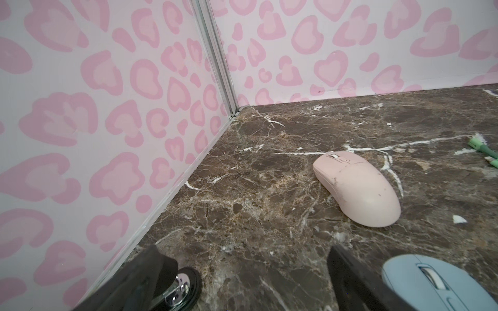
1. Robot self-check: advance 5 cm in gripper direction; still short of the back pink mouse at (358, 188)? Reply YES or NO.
YES
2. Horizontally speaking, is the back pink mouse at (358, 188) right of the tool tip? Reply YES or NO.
YES
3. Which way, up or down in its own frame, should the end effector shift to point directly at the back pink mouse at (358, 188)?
down
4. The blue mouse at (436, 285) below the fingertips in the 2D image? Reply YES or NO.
YES
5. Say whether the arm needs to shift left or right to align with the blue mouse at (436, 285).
right
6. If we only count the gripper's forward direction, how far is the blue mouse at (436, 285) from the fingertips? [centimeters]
about 0.9 cm
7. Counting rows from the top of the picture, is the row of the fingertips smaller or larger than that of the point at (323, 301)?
smaller
